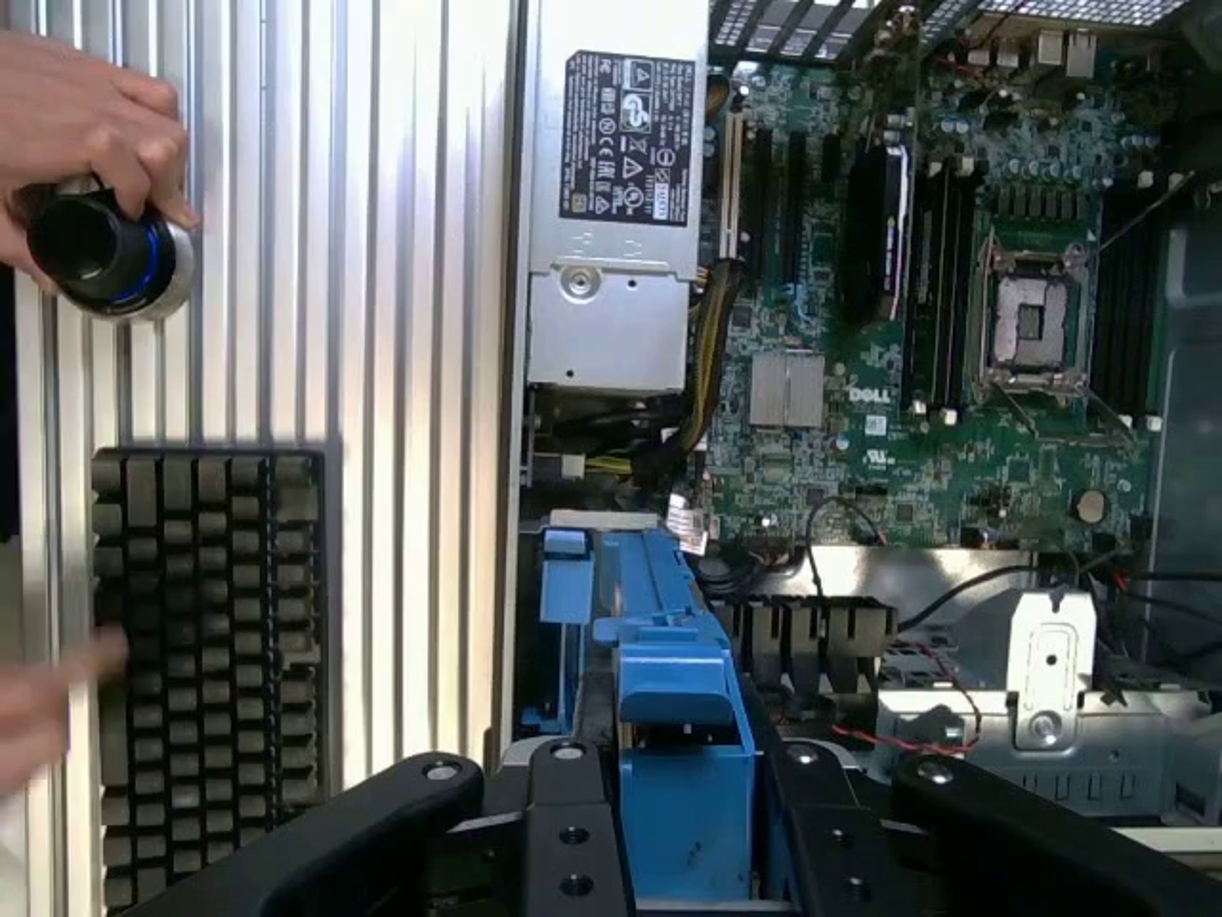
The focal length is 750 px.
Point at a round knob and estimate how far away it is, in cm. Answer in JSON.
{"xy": [105, 258], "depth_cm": 39.3}
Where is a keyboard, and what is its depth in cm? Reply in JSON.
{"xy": [212, 652], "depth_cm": 42.5}
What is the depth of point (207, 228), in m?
0.444
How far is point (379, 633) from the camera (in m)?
0.471
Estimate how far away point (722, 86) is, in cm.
38.0
